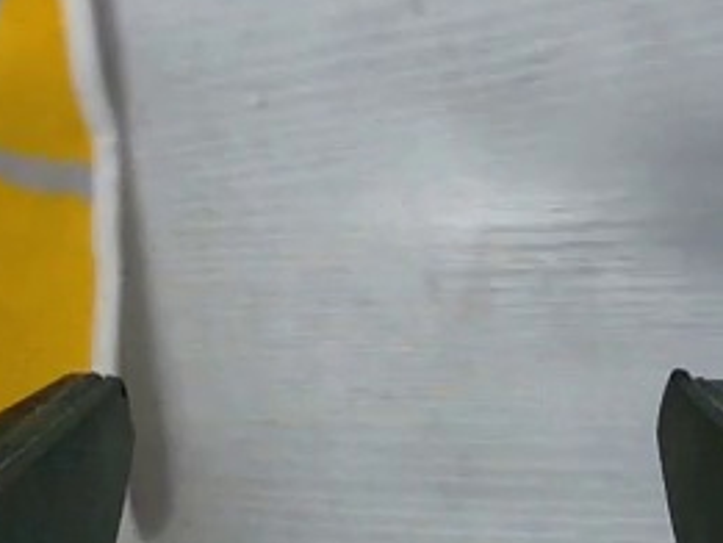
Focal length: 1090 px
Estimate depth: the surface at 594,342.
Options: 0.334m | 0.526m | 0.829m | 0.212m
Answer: 0.212m
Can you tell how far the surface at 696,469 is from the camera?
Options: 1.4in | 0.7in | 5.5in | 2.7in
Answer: 5.5in
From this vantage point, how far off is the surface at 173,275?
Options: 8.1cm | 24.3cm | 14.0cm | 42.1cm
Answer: 24.3cm
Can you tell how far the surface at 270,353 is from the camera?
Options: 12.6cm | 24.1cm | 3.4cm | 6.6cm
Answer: 24.1cm
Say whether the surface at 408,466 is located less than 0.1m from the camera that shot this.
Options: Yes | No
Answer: No
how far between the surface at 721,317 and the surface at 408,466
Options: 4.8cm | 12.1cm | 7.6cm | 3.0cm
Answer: 7.6cm
